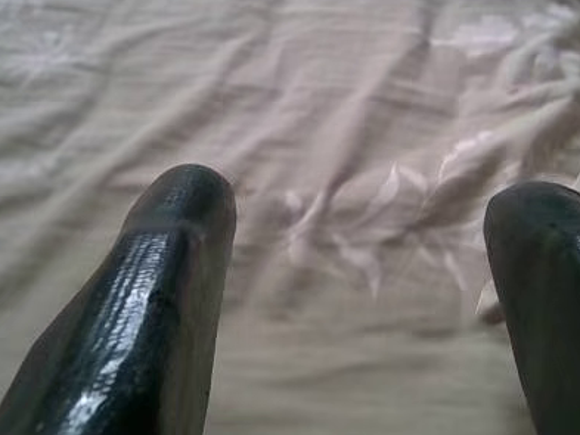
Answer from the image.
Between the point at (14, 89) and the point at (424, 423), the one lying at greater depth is the point at (14, 89).
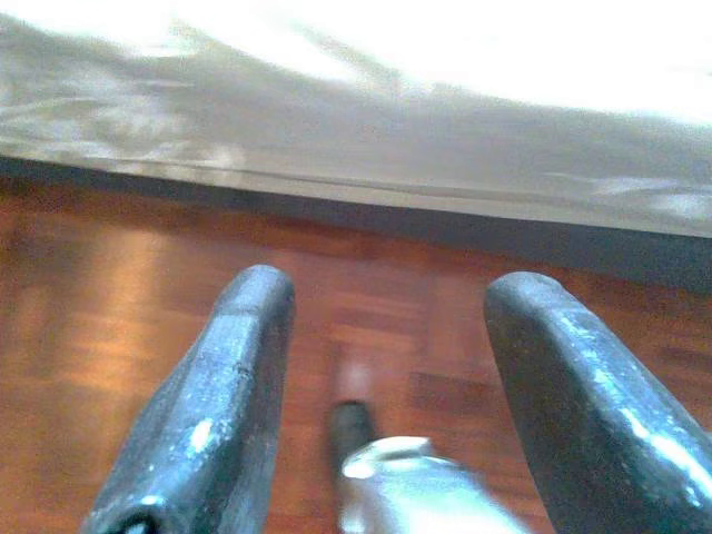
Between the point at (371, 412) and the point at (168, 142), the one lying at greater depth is the point at (371, 412).
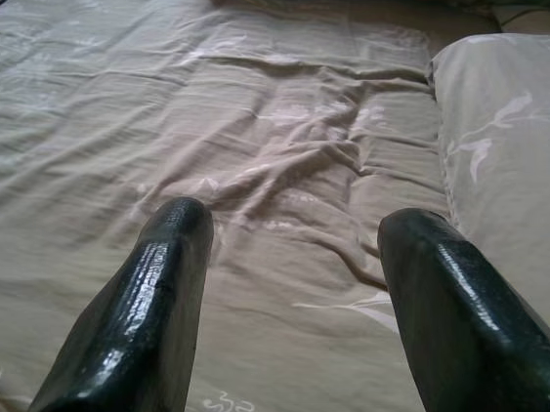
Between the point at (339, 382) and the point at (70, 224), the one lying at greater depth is the point at (70, 224).
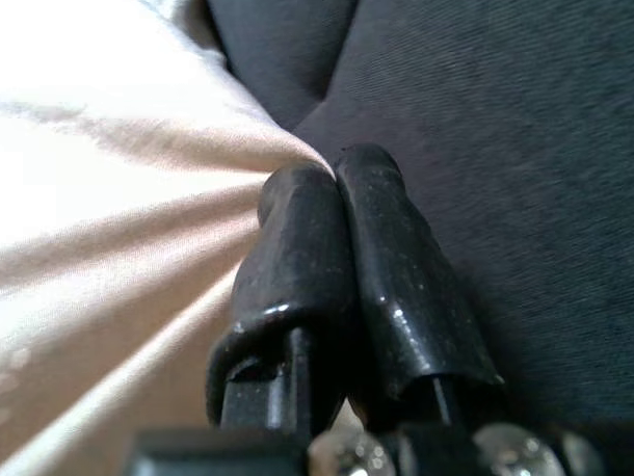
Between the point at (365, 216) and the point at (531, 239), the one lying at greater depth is the point at (531, 239).
